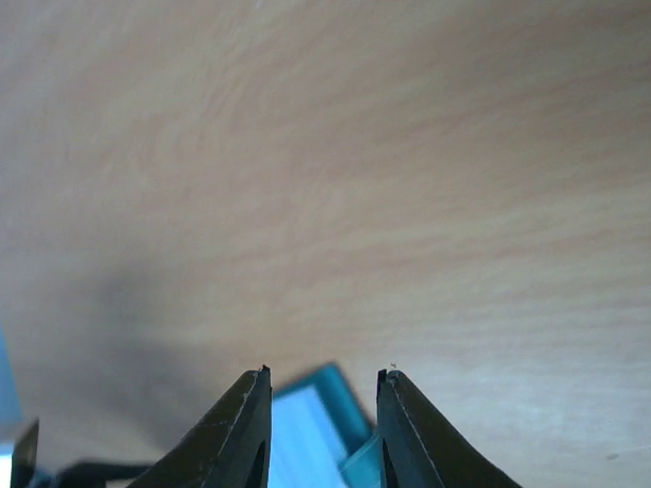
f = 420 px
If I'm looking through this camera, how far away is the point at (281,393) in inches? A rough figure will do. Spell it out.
Ten inches.

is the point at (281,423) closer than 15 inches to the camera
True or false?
True.

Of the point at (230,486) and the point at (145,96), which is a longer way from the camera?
The point at (145,96).

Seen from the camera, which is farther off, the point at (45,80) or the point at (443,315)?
The point at (45,80).

